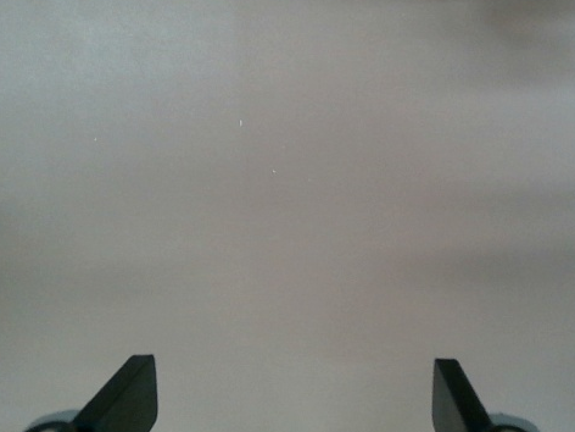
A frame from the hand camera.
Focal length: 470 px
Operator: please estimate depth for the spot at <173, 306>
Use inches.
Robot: Approx. 24.3 in
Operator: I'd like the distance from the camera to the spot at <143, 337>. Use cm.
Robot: Approx. 63.2 cm
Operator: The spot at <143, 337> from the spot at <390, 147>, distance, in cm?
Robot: Approx. 39.6 cm
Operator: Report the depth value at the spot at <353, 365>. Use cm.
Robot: Approx. 61.5 cm
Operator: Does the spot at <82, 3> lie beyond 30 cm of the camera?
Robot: Yes
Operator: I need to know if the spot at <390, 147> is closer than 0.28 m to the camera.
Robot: No
